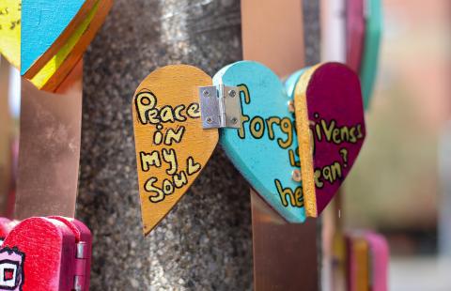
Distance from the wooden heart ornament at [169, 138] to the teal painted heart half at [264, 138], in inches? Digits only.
2.5
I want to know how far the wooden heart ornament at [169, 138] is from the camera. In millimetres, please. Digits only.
596
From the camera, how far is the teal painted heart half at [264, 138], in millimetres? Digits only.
622
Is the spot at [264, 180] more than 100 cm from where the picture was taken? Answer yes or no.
No
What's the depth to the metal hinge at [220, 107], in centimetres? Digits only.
60.0
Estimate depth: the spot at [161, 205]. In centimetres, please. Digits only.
59.0
